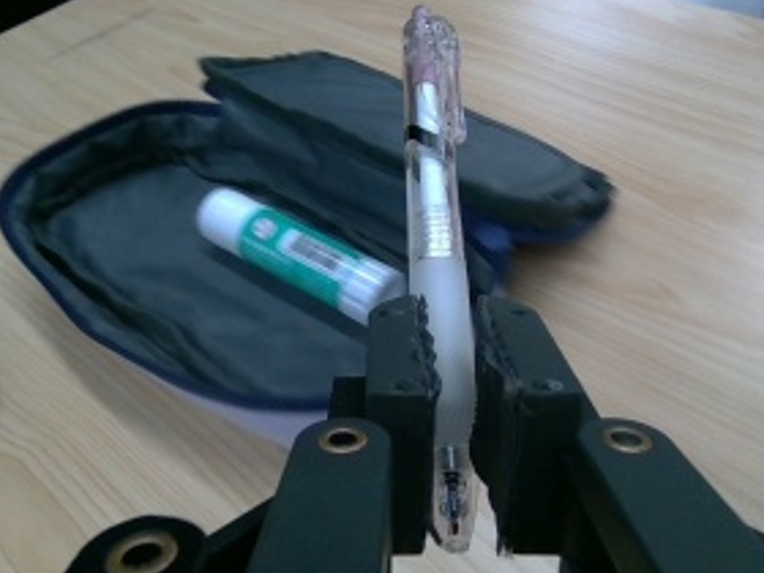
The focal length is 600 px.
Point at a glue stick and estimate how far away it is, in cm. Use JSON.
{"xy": [317, 263], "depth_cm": 23.4}
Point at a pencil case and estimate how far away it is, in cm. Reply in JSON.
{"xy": [290, 140], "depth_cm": 27.8}
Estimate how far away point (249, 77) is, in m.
0.30
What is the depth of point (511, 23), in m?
0.40
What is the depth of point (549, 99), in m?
0.34
